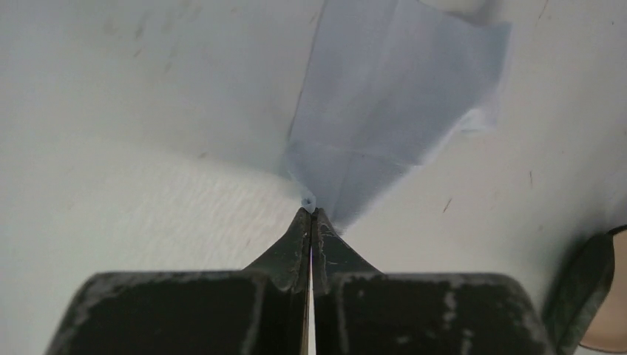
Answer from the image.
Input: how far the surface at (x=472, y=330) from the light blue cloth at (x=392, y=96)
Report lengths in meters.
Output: 0.144
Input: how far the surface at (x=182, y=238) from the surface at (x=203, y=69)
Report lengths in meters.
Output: 0.085
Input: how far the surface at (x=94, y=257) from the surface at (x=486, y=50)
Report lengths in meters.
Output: 0.221
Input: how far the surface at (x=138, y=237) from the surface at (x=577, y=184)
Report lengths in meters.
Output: 0.297
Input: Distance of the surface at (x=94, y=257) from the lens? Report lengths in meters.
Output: 0.152
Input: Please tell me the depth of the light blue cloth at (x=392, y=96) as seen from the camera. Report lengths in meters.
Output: 0.160
